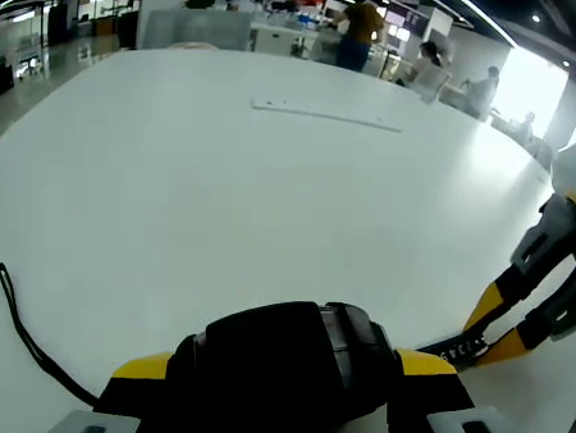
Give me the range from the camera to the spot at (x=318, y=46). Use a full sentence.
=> The photo places the spot at (x=318, y=46) at a depth of 2786 millimetres.
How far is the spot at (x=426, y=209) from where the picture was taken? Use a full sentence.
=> In this image, the depth of the spot at (x=426, y=209) is roughly 301 millimetres.
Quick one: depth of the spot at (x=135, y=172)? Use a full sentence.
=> The depth of the spot at (x=135, y=172) is 238 millimetres.
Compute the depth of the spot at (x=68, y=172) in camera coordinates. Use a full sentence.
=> Relative to the camera, the spot at (x=68, y=172) sits at a depth of 216 millimetres.
